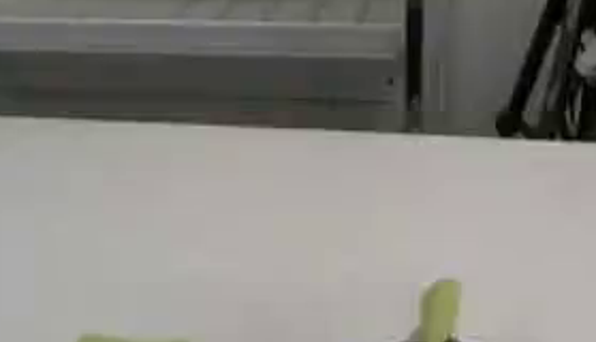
Please verify whether the lens is less than 600 millimetres from the surface at (464, 238). (Y/N) Y
What distance is the surface at (434, 88) from the camera at? A rough figure will do. Relative to the camera, the surface at (434, 88) sits at a depth of 1232 millimetres.
I want to know how far the surface at (236, 184) is from the surface at (263, 246). A rough figure will do. The surface at (236, 184) and the surface at (263, 246) are 58 millimetres apart.
